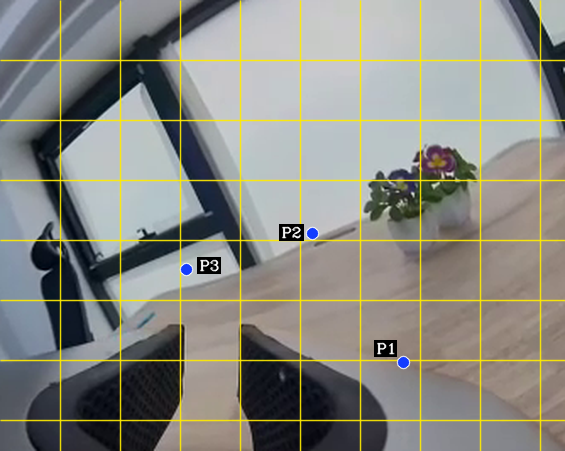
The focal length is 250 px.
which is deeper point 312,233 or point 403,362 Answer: Point 312,233.
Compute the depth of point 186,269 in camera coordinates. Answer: 116.9 cm.
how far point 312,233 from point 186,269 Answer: 61.0 cm.
